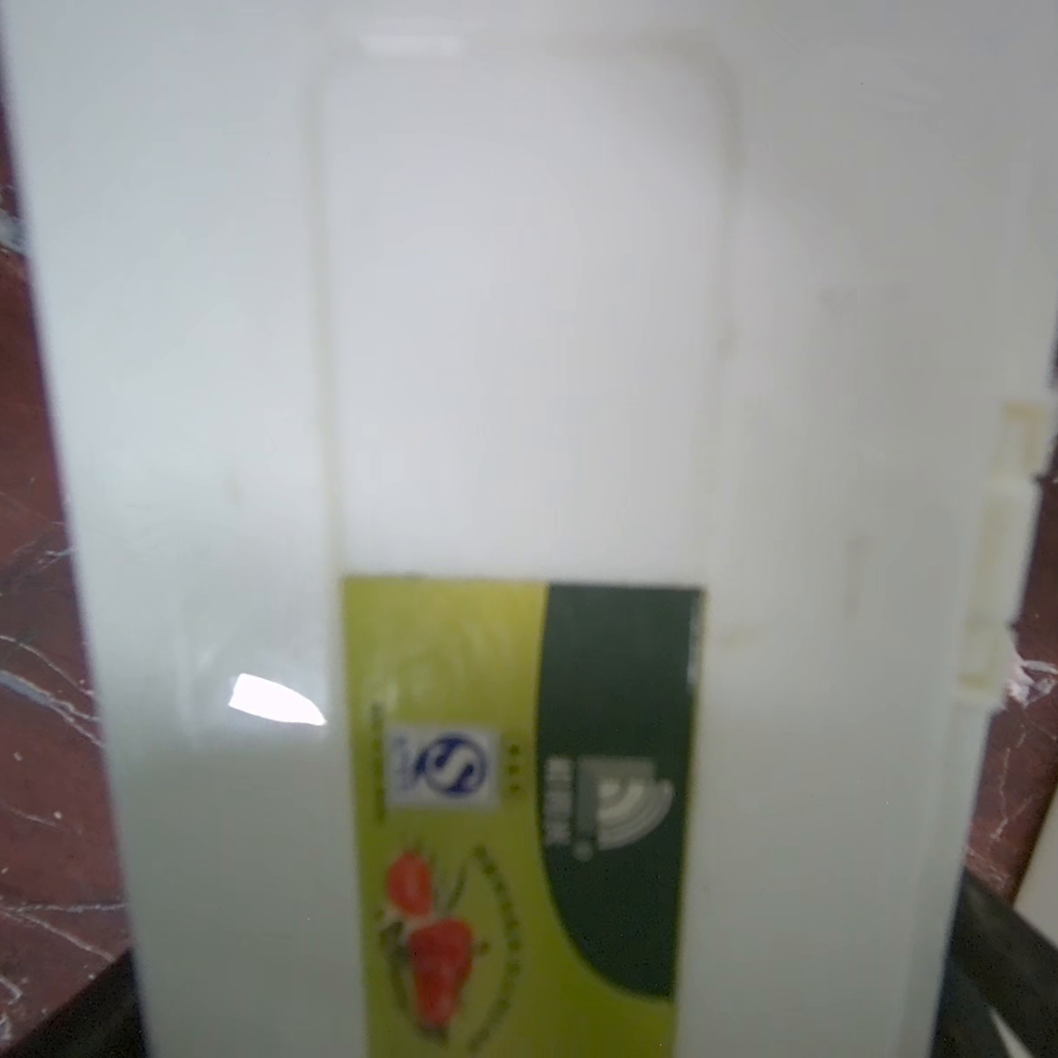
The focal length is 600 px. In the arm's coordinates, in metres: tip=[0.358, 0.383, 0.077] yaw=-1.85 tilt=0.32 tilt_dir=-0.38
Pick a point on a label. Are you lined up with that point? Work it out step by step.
Label: pixel (524, 692)
Where the gripper would land: (585, 693)
Offset right in the image ≈ -0.008 m
Offset up in the image ≈ 0.042 m
Image right, in the arm's axes = (cos(yaw), sin(yaw)) = (cos(-1.85), sin(-1.85)) = (-0.276, -0.961)
Image up, in the arm's axes = (-sin(yaw), cos(yaw)) = (0.961, -0.276)
Move = offset right * image right + offset up * image up = -0.008 * (-0.276, -0.961) + 0.042 * (0.961, -0.276) = (0.043, -0.004) m
Target = tip + move = (0.358, 0.383) + (0.043, -0.004) = (0.401, 0.379) m
Length of the move = sqrt(0.043^2 + (-0.004)^2) = 0.043 m
Lined up (within 0.02 m)? 0.043 >= 0.02, so no
